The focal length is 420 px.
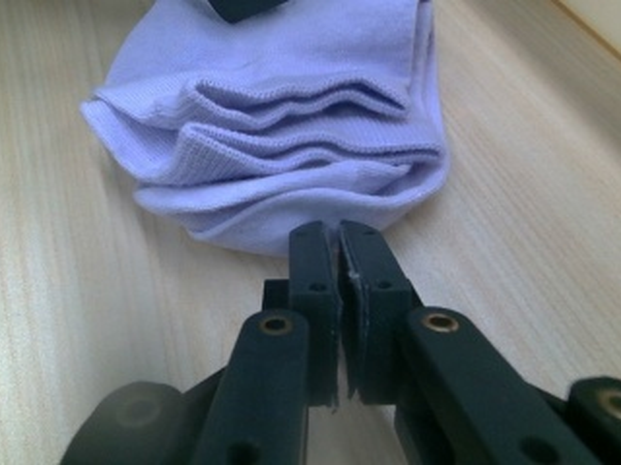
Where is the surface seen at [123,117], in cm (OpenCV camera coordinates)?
(-4.5, -2.8, 9.9)

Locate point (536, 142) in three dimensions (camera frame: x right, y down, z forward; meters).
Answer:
(0.069, -0.028, 0.131)

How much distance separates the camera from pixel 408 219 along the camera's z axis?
122 millimetres

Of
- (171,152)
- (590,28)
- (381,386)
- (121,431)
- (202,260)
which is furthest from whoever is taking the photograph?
(590,28)

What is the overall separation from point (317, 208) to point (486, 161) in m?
0.064

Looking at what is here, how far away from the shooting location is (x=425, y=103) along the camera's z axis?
115 mm

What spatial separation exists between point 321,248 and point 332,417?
0.141 ft

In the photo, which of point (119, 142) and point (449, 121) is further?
point (449, 121)

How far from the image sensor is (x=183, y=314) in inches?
4.39

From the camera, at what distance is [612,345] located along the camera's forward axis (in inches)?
4.10

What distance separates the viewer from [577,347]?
104mm

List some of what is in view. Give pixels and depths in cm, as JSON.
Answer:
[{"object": "lilac sock", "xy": [292, 107], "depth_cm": 9.6}]

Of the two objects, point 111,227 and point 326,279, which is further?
point 111,227

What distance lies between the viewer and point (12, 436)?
0.099 metres

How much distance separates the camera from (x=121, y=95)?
0.323 ft

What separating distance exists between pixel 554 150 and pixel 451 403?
0.345 ft

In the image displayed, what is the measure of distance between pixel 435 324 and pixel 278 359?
0.026 metres

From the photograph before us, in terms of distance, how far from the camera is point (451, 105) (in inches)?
5.49
